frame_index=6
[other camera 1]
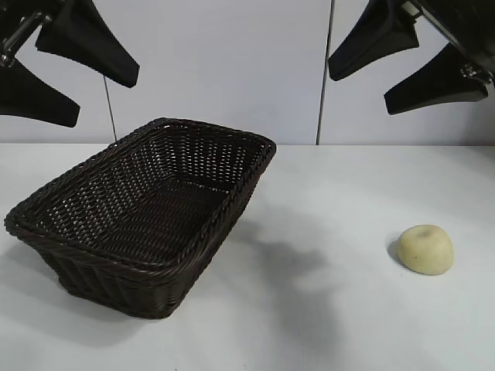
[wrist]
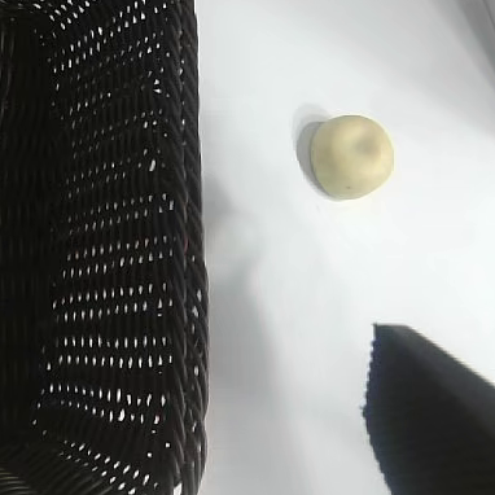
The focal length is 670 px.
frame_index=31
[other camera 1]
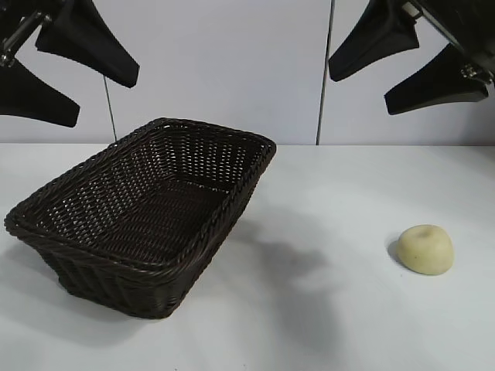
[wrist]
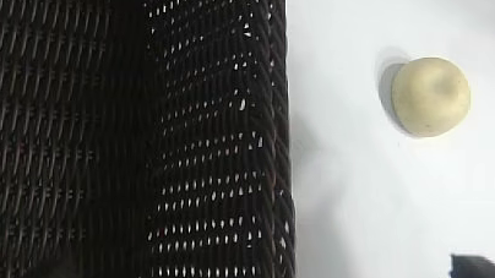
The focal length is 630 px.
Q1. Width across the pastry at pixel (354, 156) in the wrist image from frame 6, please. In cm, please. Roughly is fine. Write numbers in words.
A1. eight centimetres

